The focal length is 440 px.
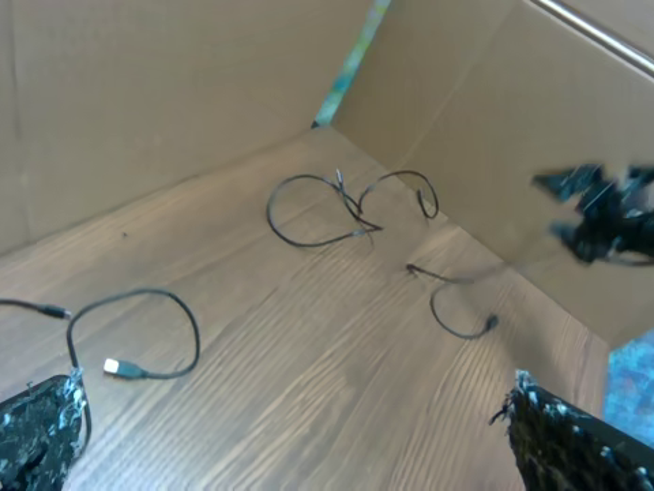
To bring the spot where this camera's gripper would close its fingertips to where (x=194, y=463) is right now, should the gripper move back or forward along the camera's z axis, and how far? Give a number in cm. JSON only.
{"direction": "forward", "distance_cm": 38.3}

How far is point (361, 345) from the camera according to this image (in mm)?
688

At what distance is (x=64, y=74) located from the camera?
17.96 inches

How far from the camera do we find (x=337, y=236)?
32.90 inches

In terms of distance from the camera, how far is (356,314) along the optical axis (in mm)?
725

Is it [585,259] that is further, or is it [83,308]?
[585,259]

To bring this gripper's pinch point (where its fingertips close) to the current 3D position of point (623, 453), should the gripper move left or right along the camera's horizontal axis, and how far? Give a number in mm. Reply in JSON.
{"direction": "right", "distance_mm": 50}

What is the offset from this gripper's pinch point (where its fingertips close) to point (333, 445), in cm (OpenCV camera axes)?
(1.4, 21.9, 46.5)

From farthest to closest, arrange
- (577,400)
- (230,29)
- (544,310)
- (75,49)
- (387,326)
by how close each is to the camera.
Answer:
(544,310), (577,400), (387,326), (230,29), (75,49)

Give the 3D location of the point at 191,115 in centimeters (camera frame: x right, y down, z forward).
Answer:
(-20.9, -20.0, 67.0)

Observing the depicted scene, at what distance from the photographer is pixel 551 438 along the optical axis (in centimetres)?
8.3

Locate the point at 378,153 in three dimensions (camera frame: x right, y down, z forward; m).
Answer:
(0.122, -0.222, 1.079)

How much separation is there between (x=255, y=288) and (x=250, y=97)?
33.7 cm

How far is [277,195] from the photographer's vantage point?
2.770 ft

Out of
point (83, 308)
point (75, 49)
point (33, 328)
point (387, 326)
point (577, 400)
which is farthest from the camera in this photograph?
point (577, 400)

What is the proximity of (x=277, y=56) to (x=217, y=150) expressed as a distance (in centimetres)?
19.3

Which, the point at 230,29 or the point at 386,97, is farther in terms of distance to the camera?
the point at 386,97

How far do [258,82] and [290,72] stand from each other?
0.092 metres

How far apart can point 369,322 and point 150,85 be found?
477 millimetres

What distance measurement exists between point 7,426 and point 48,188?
1.854 ft

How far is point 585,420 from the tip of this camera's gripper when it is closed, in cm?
5.4

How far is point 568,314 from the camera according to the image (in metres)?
0.981

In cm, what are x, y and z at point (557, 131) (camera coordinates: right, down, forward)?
(43.2, -21.4, 85.2)

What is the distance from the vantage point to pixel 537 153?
2.911 ft

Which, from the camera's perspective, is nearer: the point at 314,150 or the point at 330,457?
the point at 330,457

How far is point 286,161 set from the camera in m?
0.934

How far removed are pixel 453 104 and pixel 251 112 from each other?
425 millimetres
